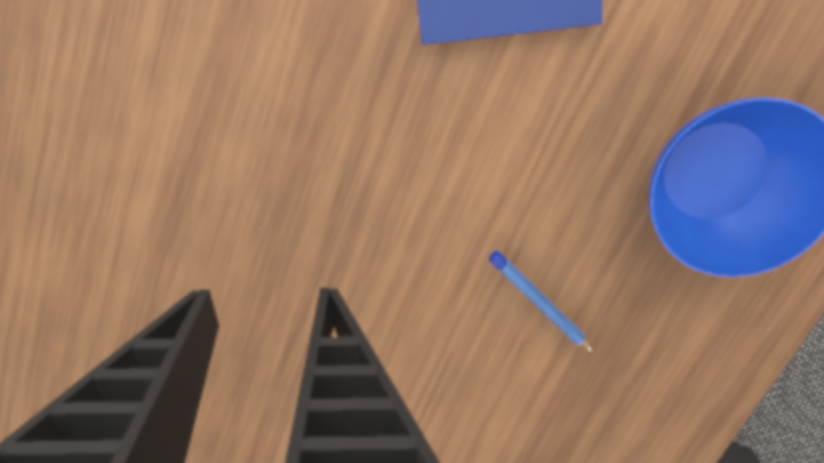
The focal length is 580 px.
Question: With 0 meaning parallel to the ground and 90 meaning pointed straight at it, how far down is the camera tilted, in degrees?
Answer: About 67 degrees.

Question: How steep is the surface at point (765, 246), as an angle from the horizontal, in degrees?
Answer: About 64 degrees.

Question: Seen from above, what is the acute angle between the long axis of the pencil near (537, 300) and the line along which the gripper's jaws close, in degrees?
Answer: About 46 degrees.

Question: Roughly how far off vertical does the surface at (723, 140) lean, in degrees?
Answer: About 90 degrees.

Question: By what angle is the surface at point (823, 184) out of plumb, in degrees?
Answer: About 21 degrees.

